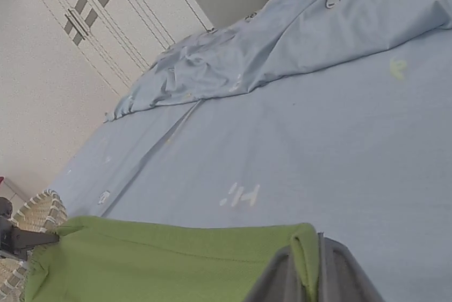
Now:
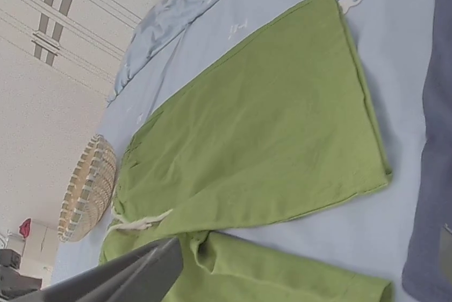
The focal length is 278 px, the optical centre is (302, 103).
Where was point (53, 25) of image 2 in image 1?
[89, 10]
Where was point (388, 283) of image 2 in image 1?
out of view
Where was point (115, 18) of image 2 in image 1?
[149, 30]
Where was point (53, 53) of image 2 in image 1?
[82, 35]
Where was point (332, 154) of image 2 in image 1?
out of view
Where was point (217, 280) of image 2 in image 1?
out of view
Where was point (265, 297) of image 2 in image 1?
out of view
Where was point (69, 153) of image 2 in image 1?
[63, 135]
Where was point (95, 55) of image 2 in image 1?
[120, 56]
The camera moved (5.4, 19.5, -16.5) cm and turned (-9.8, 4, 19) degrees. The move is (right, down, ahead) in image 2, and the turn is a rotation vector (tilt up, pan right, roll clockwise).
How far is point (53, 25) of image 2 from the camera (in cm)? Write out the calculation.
Same point in image 1: (89, 10)
Lens distortion: too large to triangulate
Depth by eye ≈ 146.2 cm
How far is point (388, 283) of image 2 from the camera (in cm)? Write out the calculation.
Same point in image 1: out of view, so can't triangulate
Depth by eye ≈ 12.9 cm
